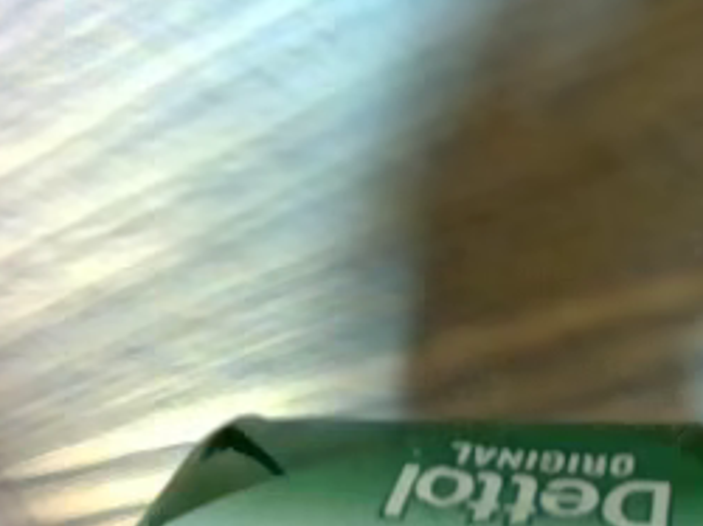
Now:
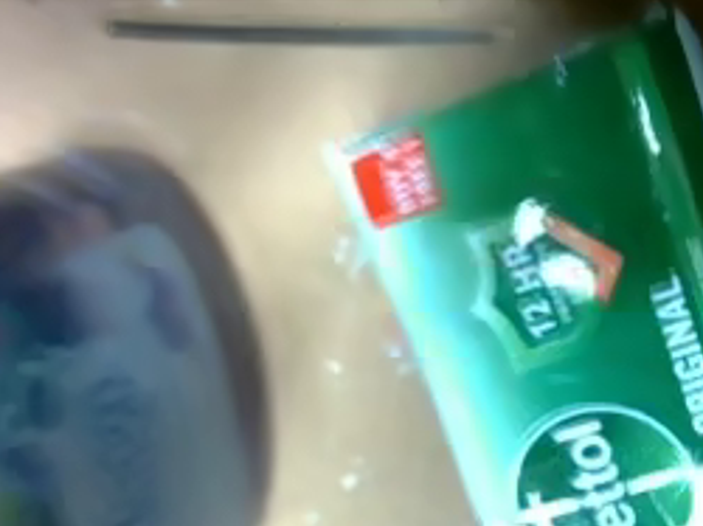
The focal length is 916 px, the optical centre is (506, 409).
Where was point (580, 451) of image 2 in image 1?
out of view
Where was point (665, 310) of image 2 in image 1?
out of view
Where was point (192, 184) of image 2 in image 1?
out of view
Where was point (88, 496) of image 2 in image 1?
out of view
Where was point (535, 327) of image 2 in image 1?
out of view
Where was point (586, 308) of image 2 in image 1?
out of view
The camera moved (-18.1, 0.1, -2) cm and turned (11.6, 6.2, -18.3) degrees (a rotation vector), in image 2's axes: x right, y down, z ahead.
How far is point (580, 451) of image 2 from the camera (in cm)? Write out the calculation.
Same point in image 1: out of view, so can't triangulate
Estimated depth ≈ 13.9 cm
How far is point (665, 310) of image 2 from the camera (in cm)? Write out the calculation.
Same point in image 1: out of view, so can't triangulate
Estimated depth ≈ 13.1 cm
